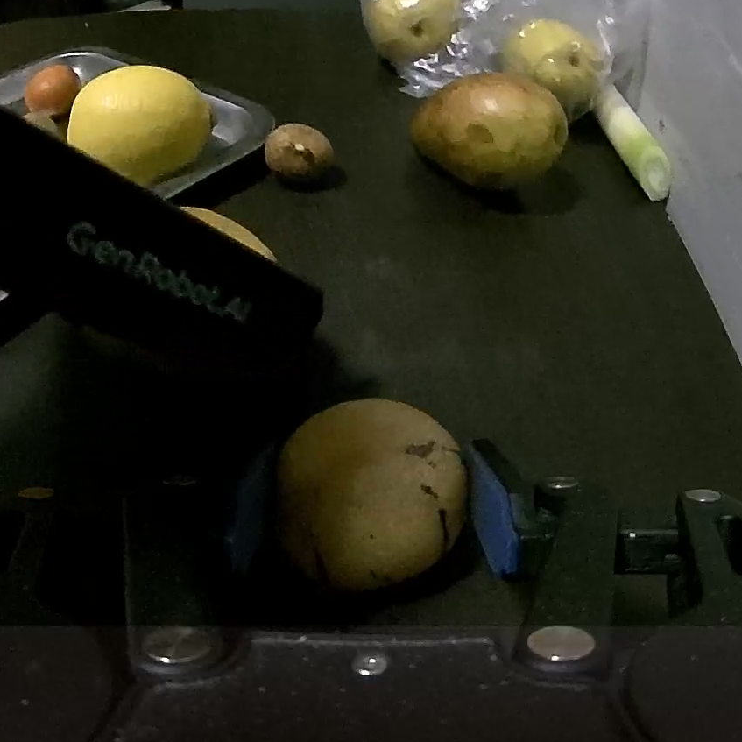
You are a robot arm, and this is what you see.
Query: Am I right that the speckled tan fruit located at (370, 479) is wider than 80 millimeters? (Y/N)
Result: N
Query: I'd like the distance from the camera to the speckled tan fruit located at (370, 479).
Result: approx. 0.124 meters
